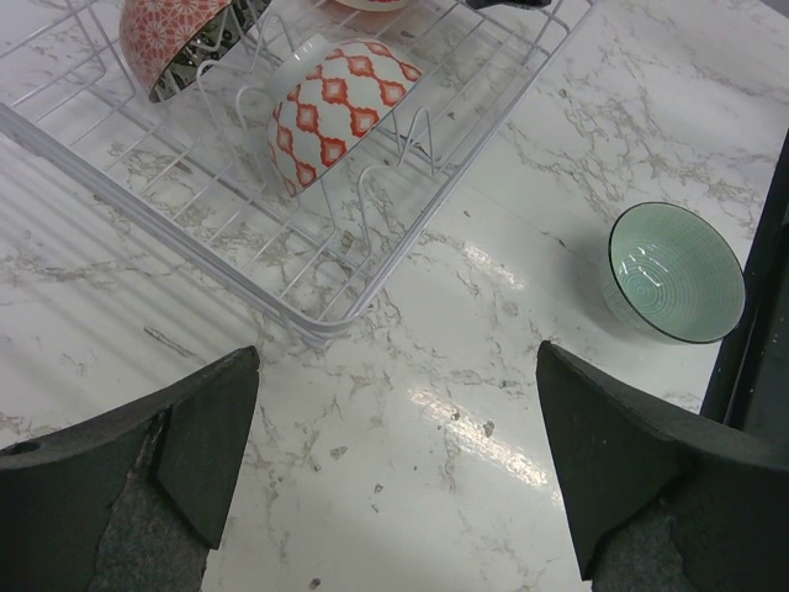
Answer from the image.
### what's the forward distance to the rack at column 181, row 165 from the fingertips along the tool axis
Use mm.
About 225mm.

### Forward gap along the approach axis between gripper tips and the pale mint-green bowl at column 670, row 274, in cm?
About 18.1cm.

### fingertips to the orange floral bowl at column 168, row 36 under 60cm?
Yes.

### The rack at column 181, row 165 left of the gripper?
Yes.

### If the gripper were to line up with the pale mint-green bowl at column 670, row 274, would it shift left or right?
Right.

